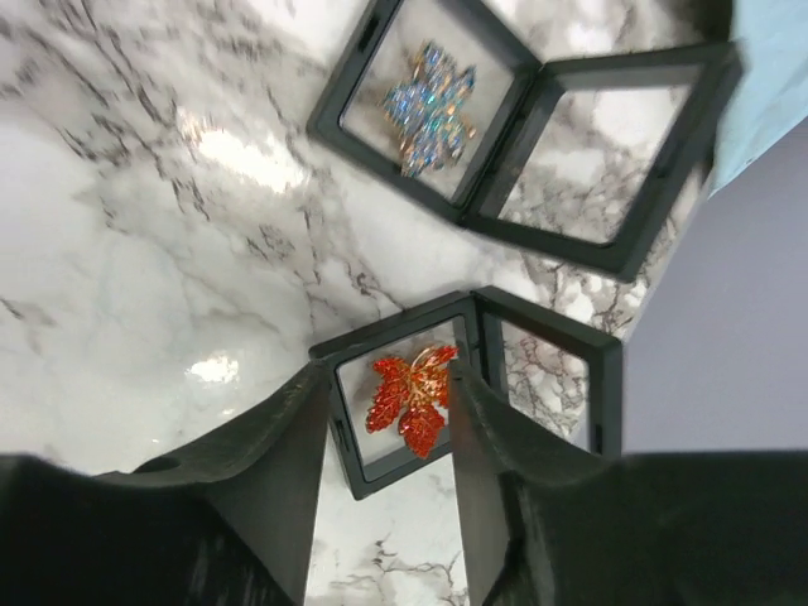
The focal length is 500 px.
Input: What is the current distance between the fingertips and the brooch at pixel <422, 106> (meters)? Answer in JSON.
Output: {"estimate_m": 0.085}
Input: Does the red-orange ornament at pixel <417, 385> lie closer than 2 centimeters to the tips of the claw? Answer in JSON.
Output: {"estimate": false}
